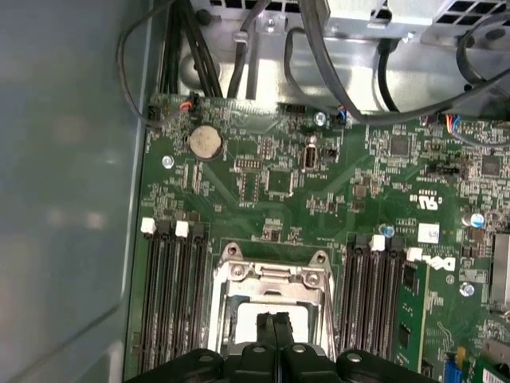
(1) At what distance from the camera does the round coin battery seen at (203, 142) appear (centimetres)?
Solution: 19.7
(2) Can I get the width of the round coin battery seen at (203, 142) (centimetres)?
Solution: 2.3
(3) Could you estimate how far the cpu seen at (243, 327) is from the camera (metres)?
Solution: 0.191
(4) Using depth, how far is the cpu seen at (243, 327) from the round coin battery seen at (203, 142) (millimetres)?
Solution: 115
